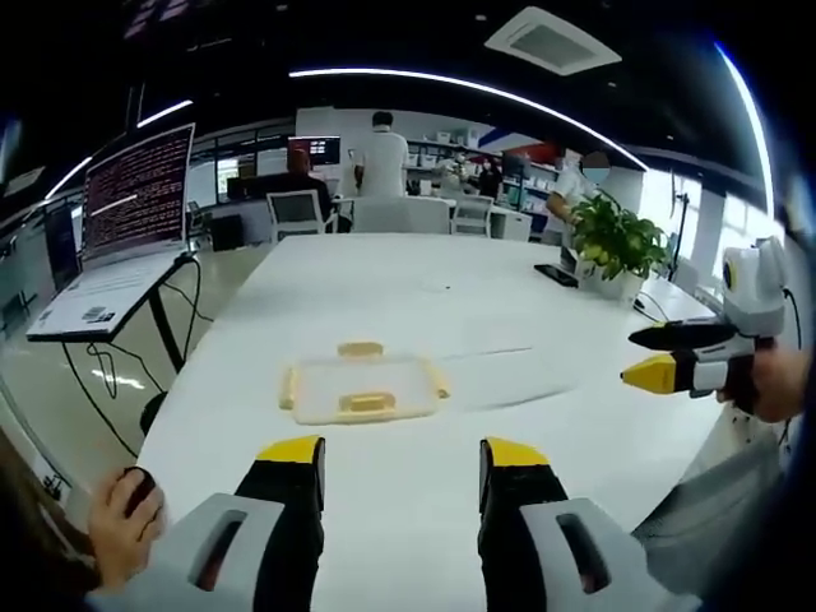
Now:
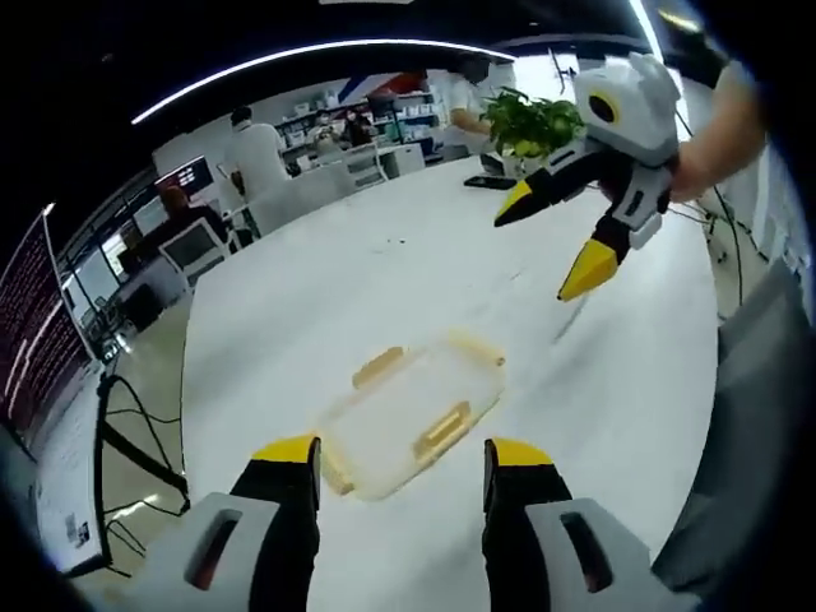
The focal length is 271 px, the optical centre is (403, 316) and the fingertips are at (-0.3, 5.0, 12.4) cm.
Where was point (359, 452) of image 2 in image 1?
[307, 390]
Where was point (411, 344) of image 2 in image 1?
[391, 351]
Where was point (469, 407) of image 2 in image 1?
[395, 403]
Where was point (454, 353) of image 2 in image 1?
[414, 369]
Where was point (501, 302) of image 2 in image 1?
[473, 361]
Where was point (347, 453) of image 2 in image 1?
[301, 386]
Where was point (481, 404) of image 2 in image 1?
[408, 411]
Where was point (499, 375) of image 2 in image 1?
[436, 403]
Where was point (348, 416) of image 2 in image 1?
[318, 368]
